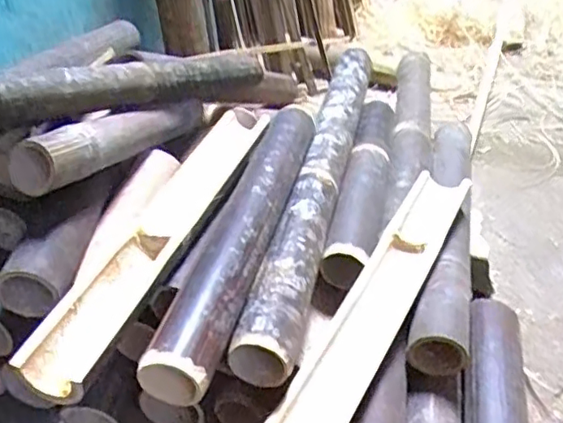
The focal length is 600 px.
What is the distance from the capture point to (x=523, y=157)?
3.686ft

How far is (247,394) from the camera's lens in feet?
2.180

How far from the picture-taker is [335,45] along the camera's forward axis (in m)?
1.480

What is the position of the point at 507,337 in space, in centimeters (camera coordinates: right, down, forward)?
(26.3, 14.6, 70.1)

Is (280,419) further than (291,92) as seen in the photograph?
No

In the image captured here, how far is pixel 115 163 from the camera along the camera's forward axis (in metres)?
0.764

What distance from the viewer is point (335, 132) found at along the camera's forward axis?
86.1 cm

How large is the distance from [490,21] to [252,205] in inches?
46.53

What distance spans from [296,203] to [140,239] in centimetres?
19.0

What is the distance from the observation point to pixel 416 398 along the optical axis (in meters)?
0.626

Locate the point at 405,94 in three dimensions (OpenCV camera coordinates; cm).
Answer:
(21.5, -20.2, 104.3)

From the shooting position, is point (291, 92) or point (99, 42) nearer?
point (99, 42)

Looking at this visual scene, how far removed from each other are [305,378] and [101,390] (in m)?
0.222

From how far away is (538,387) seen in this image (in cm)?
70.6

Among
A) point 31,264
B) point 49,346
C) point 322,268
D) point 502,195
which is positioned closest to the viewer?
point 49,346

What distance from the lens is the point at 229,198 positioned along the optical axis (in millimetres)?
700

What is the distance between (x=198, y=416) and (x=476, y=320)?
336 mm

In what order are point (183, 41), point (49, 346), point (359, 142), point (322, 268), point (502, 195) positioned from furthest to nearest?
1. point (183, 41)
2. point (502, 195)
3. point (359, 142)
4. point (322, 268)
5. point (49, 346)

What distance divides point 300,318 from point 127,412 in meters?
0.225

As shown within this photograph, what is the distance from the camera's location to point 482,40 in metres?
1.523

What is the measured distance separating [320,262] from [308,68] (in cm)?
84.1

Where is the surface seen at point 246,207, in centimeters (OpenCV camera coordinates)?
(-3.9, -0.4, 66.7)

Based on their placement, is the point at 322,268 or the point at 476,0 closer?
the point at 322,268
